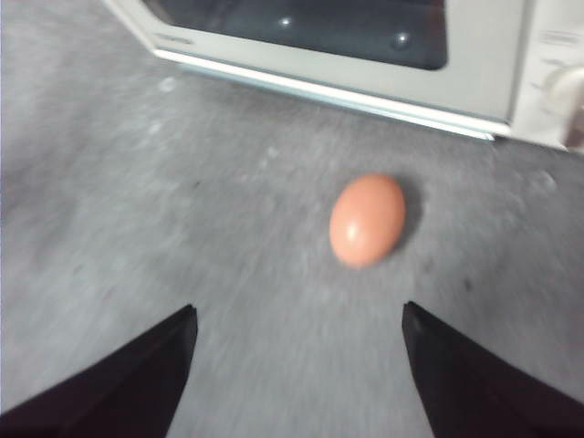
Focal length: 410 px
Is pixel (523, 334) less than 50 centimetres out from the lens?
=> Yes
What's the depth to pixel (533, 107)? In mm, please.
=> About 206 millimetres.
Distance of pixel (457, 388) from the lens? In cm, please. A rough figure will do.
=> I'd estimate 9 centimetres.
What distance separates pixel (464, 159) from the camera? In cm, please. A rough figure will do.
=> 27 centimetres, roughly.
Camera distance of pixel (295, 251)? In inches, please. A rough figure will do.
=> Roughly 11 inches from the viewpoint.
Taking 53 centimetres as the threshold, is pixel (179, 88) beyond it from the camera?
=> No
